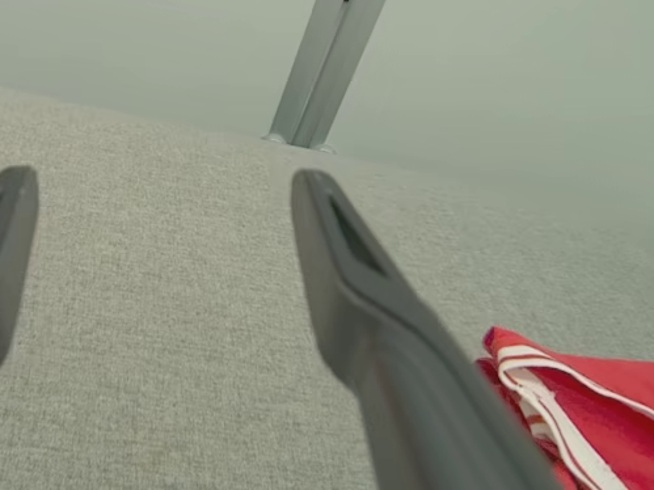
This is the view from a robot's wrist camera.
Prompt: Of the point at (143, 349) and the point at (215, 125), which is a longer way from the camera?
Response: the point at (215, 125)

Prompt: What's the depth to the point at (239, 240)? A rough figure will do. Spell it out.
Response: thirty-five centimetres

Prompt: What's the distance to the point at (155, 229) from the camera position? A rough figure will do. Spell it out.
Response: thirty-three centimetres

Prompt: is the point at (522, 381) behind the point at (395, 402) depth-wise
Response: yes

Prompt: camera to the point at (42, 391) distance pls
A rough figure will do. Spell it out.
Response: twenty-three centimetres

